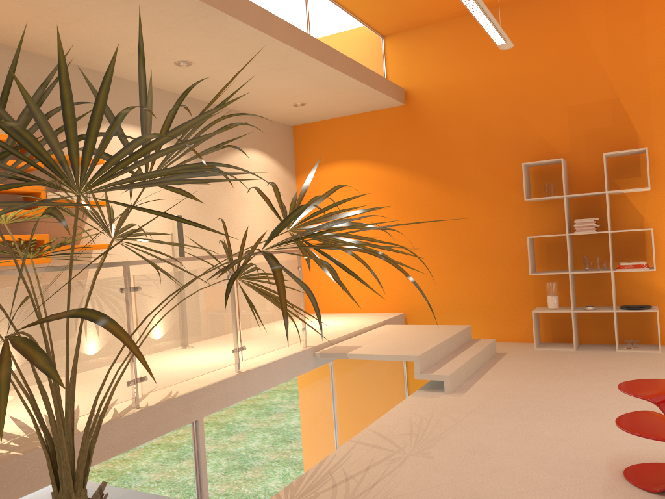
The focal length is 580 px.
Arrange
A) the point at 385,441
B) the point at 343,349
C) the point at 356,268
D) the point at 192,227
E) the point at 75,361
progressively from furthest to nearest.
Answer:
the point at 356,268
the point at 192,227
the point at 343,349
the point at 385,441
the point at 75,361

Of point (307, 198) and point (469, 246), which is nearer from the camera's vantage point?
point (469, 246)

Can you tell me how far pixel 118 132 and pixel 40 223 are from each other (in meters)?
2.98

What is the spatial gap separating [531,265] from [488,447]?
127 inches

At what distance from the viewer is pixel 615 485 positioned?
9.18ft

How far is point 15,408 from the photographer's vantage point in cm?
281

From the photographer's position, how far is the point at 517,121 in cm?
655

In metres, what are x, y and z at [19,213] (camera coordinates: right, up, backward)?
(-2.26, 0.26, -4.16)

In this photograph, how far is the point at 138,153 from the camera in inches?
61.4

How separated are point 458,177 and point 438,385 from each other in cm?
288

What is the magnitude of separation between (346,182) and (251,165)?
1298 millimetres

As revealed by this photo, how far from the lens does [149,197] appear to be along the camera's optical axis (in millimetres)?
5572

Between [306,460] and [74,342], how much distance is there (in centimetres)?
269

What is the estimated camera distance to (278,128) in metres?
7.66

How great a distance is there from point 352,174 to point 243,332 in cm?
365

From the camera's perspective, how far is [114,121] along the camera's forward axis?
1451mm

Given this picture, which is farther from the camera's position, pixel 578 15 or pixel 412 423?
pixel 578 15

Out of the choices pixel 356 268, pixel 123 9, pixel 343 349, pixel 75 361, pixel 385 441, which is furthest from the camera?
pixel 356 268

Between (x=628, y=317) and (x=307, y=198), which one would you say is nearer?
(x=628, y=317)

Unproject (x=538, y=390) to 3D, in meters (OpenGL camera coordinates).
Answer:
(1.64, -1.12, -4.58)

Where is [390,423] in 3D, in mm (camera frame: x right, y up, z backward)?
(404, -1207, -4001)

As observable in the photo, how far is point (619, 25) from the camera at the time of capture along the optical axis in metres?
6.02

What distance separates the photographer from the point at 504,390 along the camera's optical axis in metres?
4.65
